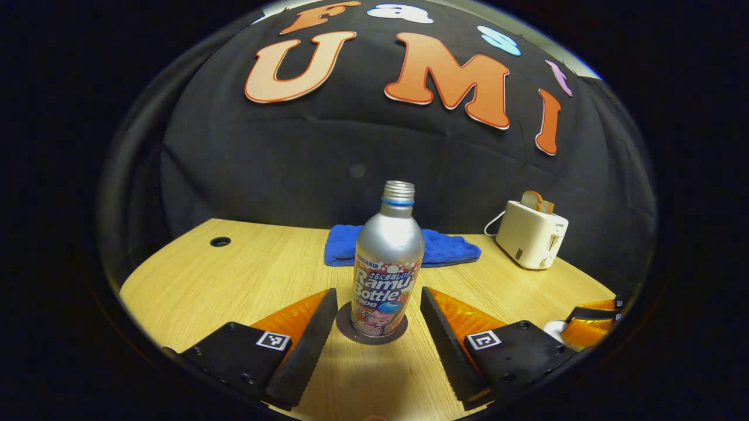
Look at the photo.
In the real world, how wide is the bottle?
0.060 m
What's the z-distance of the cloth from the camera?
0.397 m
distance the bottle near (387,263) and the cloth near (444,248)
0.295 m
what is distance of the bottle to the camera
0.147 m
